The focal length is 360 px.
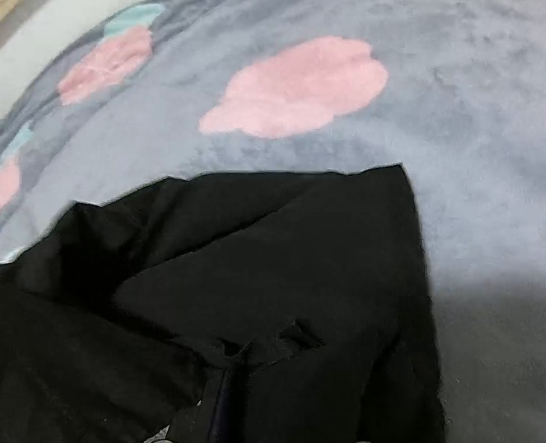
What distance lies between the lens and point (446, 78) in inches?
8.33

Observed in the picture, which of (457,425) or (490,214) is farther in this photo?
(490,214)

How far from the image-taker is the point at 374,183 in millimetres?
179

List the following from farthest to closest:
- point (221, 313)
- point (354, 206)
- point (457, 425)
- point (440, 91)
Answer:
1. point (440, 91)
2. point (354, 206)
3. point (221, 313)
4. point (457, 425)

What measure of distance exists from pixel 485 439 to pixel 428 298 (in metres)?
0.064

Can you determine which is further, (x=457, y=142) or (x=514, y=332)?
(x=457, y=142)

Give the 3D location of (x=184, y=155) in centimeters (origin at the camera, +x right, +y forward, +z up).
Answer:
(-6.9, 27.5, 5.4)

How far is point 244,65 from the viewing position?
0.323 metres

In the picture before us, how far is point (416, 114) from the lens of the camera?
204 mm

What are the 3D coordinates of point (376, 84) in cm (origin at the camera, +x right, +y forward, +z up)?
(7.1, 23.3, 9.9)

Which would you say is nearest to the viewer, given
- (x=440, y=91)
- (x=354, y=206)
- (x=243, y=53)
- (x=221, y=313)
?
(x=221, y=313)

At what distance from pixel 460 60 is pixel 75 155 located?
40.3 centimetres

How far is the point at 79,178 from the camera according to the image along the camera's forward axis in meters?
0.343

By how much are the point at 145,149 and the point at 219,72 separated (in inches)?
4.22

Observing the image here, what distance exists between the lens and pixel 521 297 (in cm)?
12.5

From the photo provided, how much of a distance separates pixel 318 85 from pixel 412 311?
185 mm

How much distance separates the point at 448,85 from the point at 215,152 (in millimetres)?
170

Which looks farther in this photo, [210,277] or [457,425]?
[210,277]

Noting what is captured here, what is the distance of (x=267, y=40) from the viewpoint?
13.11 inches

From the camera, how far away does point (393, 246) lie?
155 mm

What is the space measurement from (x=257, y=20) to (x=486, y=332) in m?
0.386

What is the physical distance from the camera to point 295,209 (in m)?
0.177

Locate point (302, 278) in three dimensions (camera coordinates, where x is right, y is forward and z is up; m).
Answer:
(0.012, 0.149, -0.024)
